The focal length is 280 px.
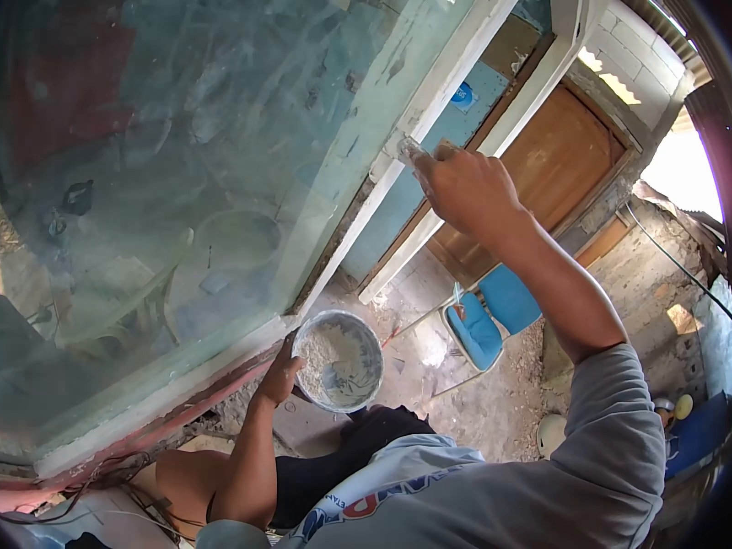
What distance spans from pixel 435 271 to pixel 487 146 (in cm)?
137.6

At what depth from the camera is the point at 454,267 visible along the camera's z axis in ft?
7.687

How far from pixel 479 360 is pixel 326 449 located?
937mm

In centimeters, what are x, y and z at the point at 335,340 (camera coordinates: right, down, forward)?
(-6.4, 14.1, 58.7)

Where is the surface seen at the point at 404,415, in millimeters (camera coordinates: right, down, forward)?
(114, 393, 708)

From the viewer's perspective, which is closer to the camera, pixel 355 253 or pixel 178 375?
pixel 178 375

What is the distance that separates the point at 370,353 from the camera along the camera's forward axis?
58.9 centimetres

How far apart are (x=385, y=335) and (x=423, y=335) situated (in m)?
0.303

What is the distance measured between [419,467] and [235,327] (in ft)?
1.491

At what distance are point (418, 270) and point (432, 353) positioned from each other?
0.675 m

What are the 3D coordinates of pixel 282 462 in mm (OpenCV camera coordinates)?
(-152, 365, 434)

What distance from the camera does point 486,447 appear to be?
1500 millimetres

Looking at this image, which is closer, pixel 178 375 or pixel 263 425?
pixel 263 425

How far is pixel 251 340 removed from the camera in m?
0.562

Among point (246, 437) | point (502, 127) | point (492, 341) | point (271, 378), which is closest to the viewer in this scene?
point (246, 437)

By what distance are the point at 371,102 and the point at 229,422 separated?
787 mm

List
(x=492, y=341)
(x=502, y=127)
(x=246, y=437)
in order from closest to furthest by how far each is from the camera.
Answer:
1. (x=246, y=437)
2. (x=502, y=127)
3. (x=492, y=341)

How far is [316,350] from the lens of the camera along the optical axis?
1.810 feet

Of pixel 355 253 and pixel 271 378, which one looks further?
pixel 355 253

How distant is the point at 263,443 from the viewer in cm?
36.9

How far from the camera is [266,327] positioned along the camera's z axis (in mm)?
587

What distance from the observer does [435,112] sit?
1.035 ft

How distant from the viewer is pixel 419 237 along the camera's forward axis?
51.23 inches
